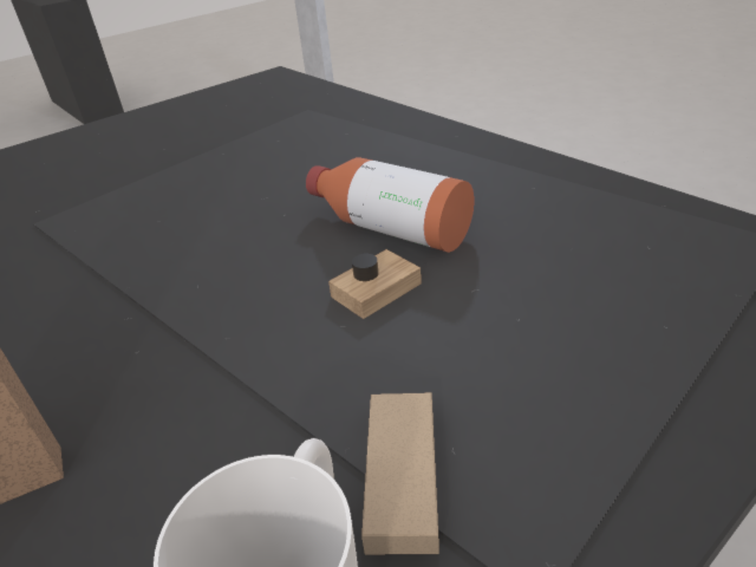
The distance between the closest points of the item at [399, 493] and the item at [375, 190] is 16.9 centimetres.
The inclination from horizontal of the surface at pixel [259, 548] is 87°.
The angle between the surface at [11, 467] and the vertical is 0°.
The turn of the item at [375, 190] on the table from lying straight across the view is 35°.
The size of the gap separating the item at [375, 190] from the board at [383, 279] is 2.4 centimetres.
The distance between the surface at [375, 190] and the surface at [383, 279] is 9.3 centimetres.
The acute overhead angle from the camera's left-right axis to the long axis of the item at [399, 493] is 88°.
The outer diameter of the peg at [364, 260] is 2.1 centimetres.
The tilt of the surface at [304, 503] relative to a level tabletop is 88°.
